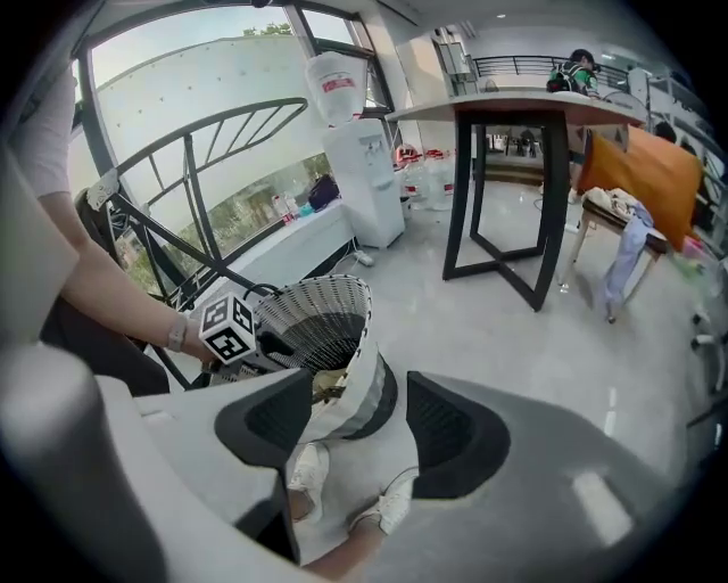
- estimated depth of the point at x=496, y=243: 92.8 centimeters.
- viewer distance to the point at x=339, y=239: 122.6 centimeters.
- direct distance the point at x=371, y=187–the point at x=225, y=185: 94.6 centimeters.
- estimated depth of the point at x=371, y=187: 93.7 centimeters.
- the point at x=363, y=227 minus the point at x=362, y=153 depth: 38.2 centimeters.
